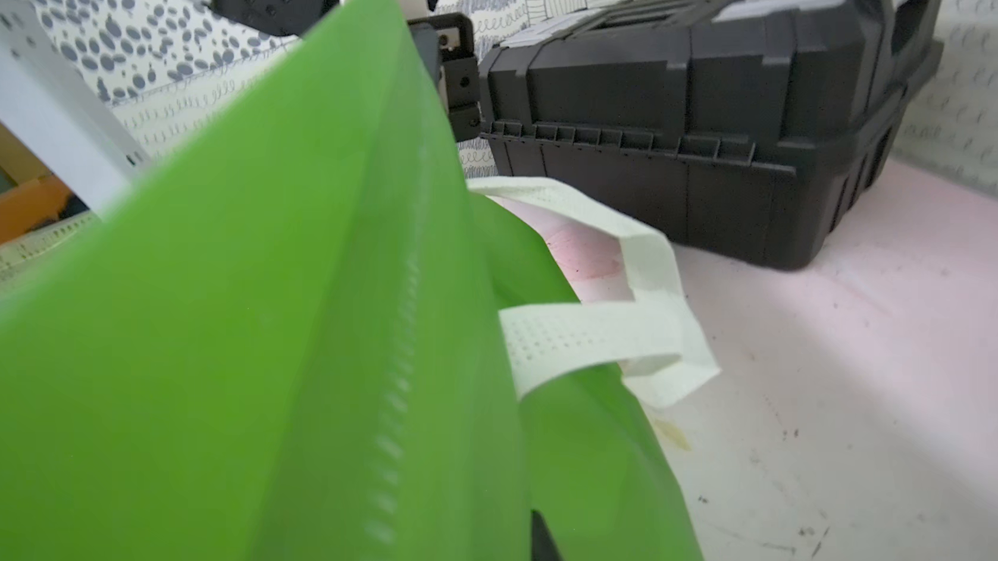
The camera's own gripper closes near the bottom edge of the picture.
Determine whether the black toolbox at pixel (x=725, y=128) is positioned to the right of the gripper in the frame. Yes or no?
Yes
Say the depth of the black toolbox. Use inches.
Around 12.2 in.
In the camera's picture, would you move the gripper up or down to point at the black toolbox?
Up.
